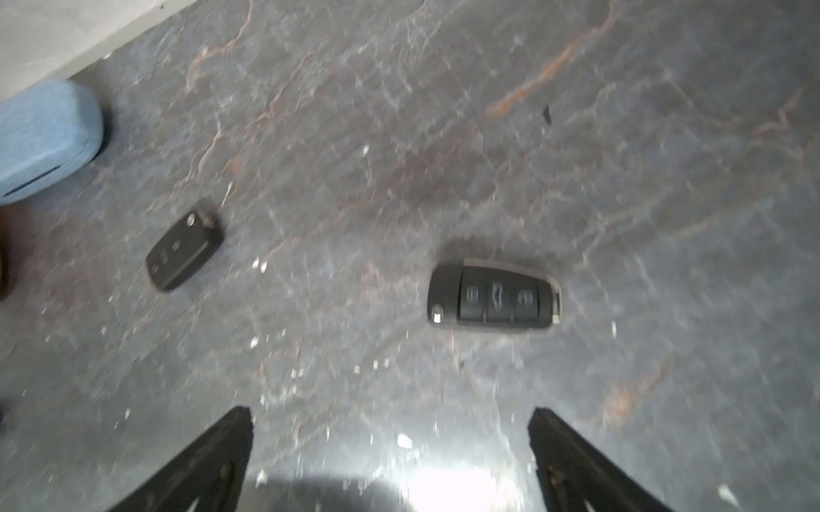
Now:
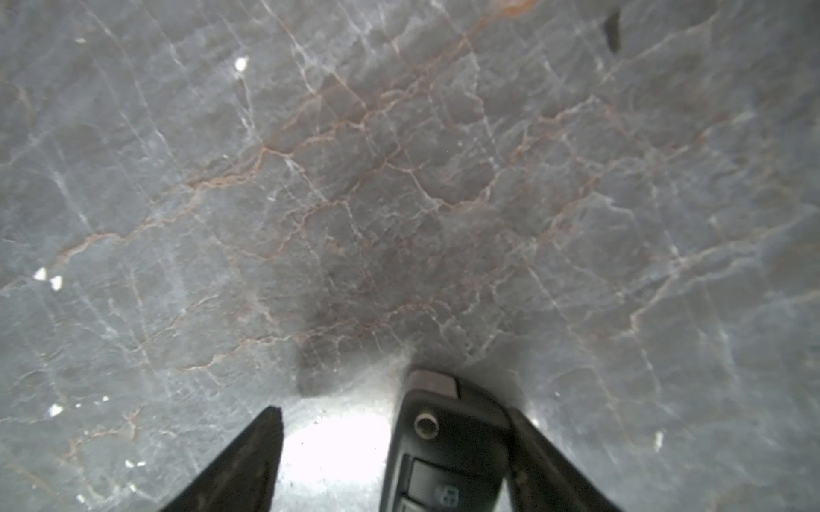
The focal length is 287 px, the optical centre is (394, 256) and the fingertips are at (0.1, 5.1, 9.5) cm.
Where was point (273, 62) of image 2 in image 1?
[381, 147]
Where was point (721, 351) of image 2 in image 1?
[639, 270]
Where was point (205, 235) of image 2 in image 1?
[344, 234]
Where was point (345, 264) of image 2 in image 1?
[420, 241]
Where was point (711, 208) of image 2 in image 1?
[615, 192]
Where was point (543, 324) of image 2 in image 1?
[533, 264]
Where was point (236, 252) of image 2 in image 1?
[361, 241]
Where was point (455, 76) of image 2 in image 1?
[471, 144]
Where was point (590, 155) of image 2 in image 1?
[545, 173]
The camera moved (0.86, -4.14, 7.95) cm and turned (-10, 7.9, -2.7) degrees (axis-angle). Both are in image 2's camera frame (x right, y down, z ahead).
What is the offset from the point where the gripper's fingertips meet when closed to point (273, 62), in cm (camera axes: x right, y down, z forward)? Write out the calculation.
Same point in image 1: (381, 147)
Lens distortion: small
With the camera's turn undone = (381, 147) rotated by (10, -7.9, 2.7) degrees = (345, 81)
Disparity in x = 345 − 273 = 72 px
Pixels from centre = 345 − 394 = -49 px
Depth = (focal length × move right − pixels from centre × move ahead) ÷ disparity = (287 × 0.86 − (-49) × 7.95) ÷ 72 = (246.82 − (-389.55)) ÷ 72 = 636.37 ÷ 72 = 8.8 cm
Right of the camera ≈ -3.7 cm
Down from the camera ≈ -5.6 cm
From the fingertips = (right, down, depth) − fingertips = (-3.7, -5.6, 8.8) − (0.1, 5.1, 9.5) = (-3.8, -10.7, -0.7) cm
If I closed now, would that point be between the fingertips? no
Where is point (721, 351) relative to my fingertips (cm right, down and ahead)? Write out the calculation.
Same point in image 1: (639, 270)
Lens distortion: small
With the camera's turn undone = (639, 270) rotated by (10, -7.9, 2.7) degrees = (578, 230)
Disparity in x = 578 − 721 = -143 px
Pixels from centre = 578 − 394 = 184 px
Depth = (focal length × move right − pixels from centre × move ahead) ÷ disparity = (287 × 0.86 − 184 × 7.95) ÷ (-143) = (246.82 − 1462.8) ÷ (-143) = -1215.98 ÷ (-143) = 8.5 cm
Right of the camera ≈ 9.6 cm
Down from the camera ≈ 2.6 cm
From the fingertips = (right, down, depth) − fingertips = (9.6, 2.6, 8.5) − (0.1, 5.1, 9.5) = (9.5, -2.5, -1.0) cm
If I closed now, would that point be between the fingertips? no
